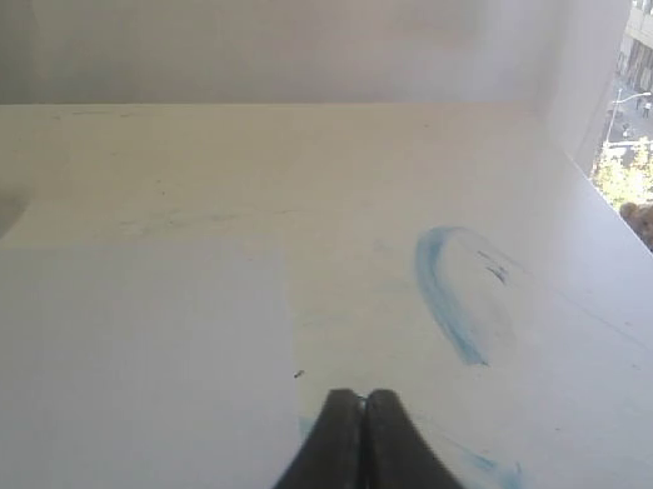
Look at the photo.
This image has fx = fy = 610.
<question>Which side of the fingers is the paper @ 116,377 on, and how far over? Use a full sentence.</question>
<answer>Lining my fingers up with the paper @ 116,377 takes a sideways move of 0.126 m to the left.</answer>
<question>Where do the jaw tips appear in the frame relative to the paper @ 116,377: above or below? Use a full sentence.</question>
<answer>The jaw tips appear below the paper @ 116,377 in the frame.</answer>
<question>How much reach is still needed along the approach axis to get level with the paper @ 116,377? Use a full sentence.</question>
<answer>In the pointing direction, the distance still to close between the jaws and the paper @ 116,377 is 0.197 m.</answer>
